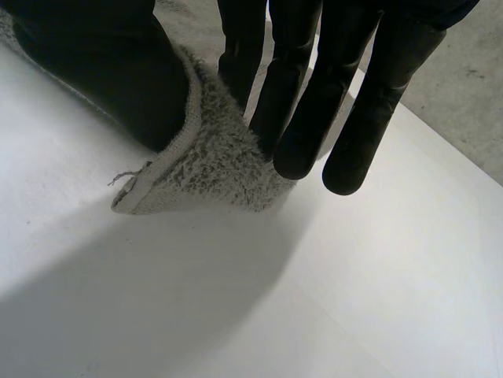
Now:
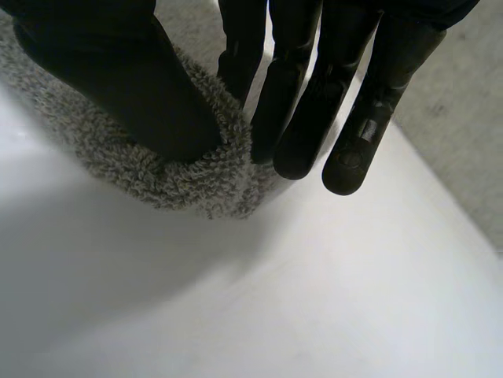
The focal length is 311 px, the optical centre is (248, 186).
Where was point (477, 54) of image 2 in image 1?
out of view
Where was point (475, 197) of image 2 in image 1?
[419, 96]
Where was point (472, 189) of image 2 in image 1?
[415, 89]
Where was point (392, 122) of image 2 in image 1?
hidden
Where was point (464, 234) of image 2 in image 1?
[413, 131]
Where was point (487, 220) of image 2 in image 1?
[434, 114]
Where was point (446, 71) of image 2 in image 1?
out of view
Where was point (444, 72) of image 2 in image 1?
out of view
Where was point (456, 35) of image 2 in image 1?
out of view
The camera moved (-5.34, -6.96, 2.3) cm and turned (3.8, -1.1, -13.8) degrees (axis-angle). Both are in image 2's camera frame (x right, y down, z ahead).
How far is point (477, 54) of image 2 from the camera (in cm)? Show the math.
Match in image 1: out of view, so can't triangulate
Depth ≈ 51.4 cm
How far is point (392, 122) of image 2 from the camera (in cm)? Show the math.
Match in image 1: hidden, so can't triangulate
Depth ≈ 61.3 cm
